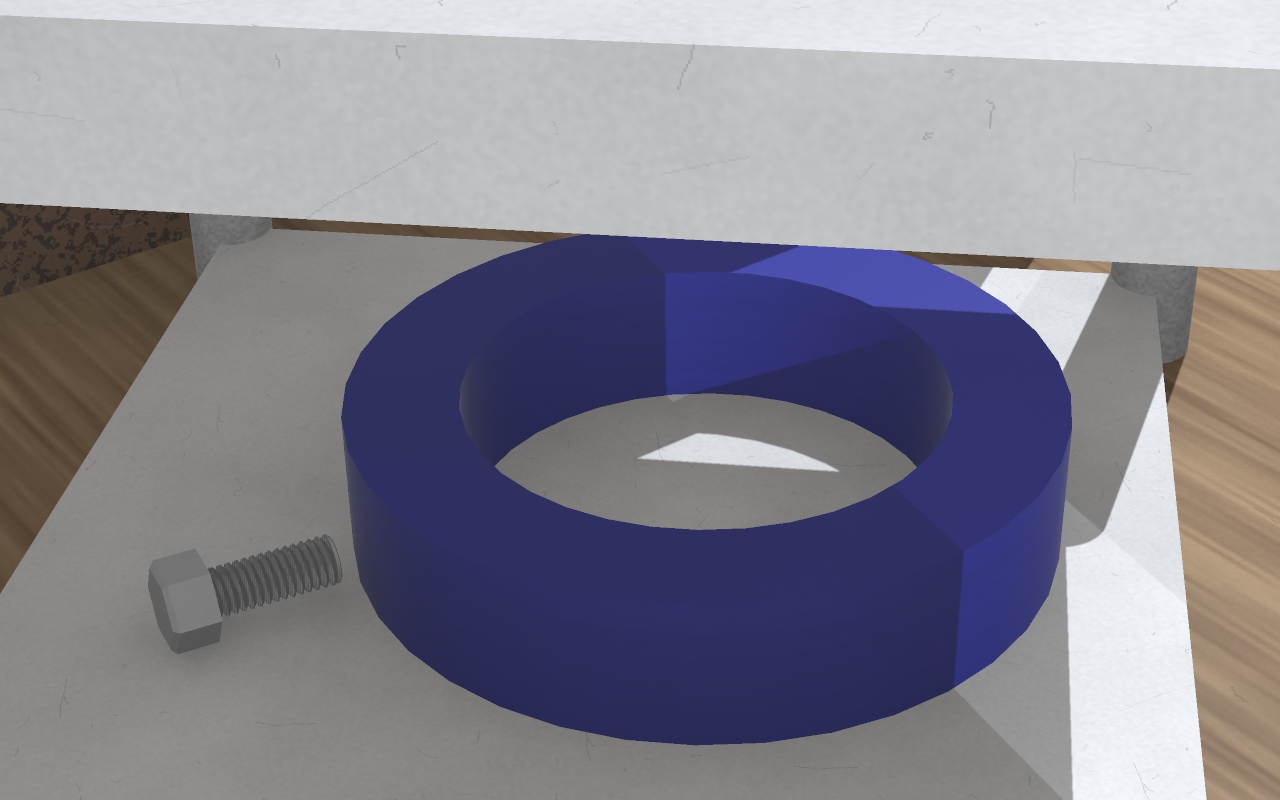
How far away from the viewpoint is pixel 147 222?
478 mm

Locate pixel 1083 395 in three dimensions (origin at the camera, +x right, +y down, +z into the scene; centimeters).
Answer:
(7.7, -0.1, 39.9)

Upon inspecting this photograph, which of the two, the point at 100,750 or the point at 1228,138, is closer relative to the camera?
the point at 1228,138

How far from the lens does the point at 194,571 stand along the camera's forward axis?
13.27 inches

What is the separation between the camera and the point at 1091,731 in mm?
323

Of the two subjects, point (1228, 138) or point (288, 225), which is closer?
point (1228, 138)

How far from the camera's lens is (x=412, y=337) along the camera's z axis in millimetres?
371

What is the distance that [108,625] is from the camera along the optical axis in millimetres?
347

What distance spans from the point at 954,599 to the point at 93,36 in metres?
0.19

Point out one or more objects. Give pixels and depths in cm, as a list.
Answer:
- bolt (233,588): 34.0 cm

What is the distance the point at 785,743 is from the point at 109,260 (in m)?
0.22

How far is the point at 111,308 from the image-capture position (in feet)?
1.51

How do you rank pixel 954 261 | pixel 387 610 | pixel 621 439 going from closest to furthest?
pixel 387 610, pixel 621 439, pixel 954 261

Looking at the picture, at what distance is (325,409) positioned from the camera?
0.40m

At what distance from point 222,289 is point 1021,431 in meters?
0.17

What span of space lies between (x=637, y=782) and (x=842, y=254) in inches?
4.54

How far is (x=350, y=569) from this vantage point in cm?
35.8

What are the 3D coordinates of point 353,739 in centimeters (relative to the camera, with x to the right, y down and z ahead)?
(-4.0, 4.8, 32.4)
